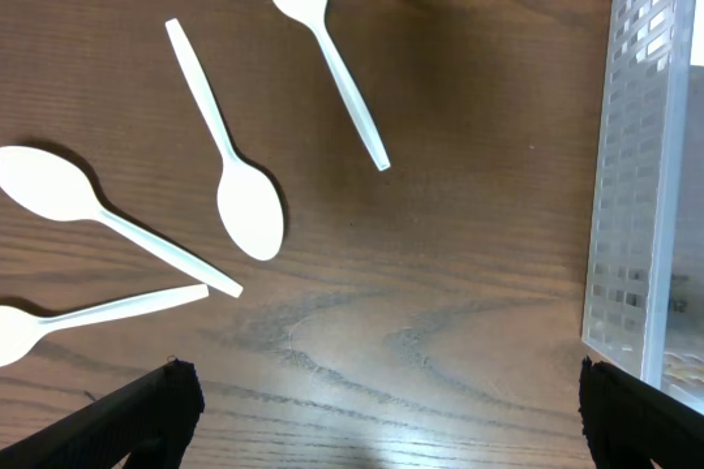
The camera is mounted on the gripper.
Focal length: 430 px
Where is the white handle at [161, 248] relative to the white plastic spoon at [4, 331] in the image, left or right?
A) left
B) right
B)
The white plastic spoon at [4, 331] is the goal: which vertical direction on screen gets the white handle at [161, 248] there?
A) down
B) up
A)
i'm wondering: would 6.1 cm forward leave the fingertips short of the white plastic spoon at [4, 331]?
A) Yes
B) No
A)
